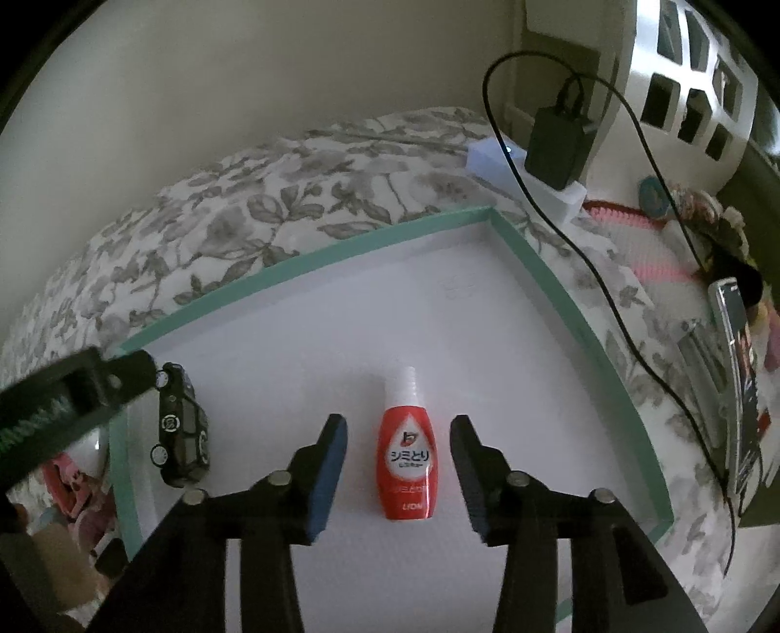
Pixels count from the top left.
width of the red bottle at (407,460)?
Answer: 1.0 inches.
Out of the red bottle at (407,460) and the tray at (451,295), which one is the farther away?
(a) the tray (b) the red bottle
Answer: (a) the tray
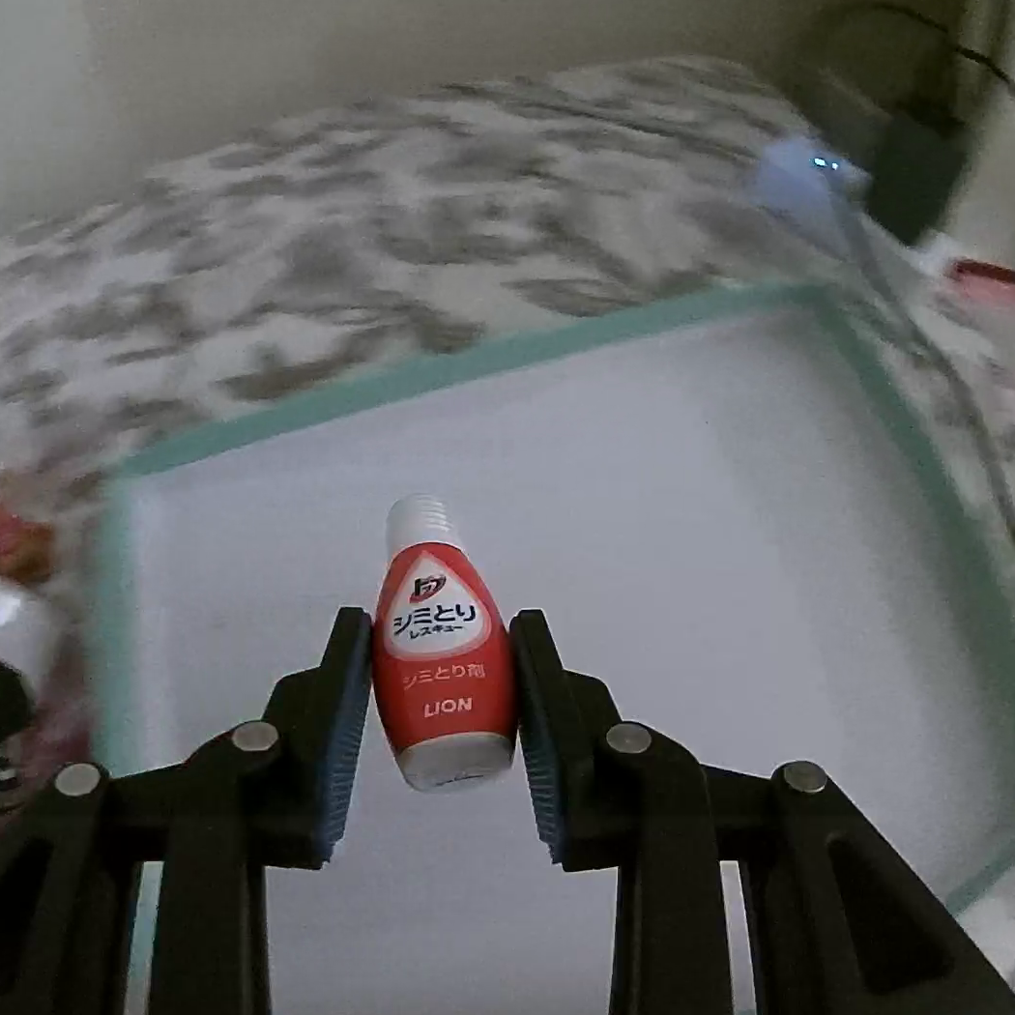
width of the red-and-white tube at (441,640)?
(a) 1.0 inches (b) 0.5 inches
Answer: (a) 1.0 inches
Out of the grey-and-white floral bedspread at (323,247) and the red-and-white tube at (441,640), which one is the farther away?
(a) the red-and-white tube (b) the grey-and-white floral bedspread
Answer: (b) the grey-and-white floral bedspread
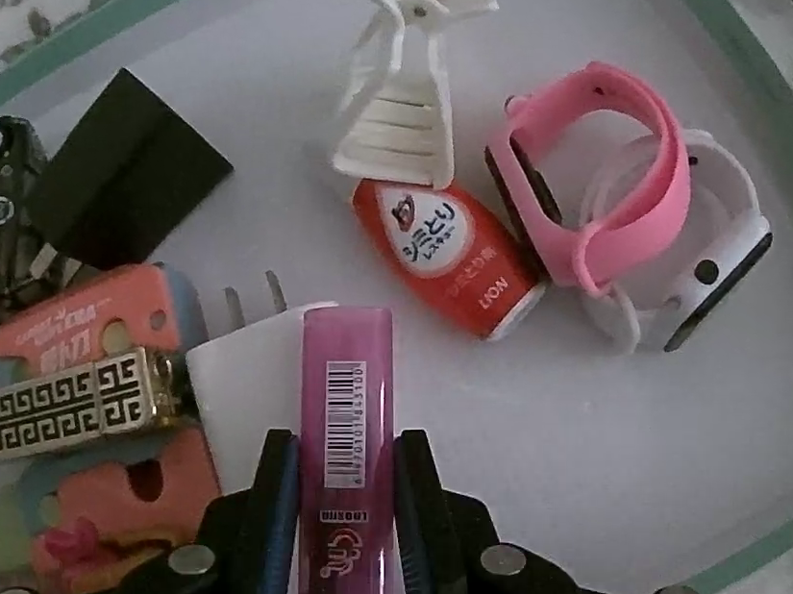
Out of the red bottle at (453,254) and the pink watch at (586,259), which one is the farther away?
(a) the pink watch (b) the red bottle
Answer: (b) the red bottle
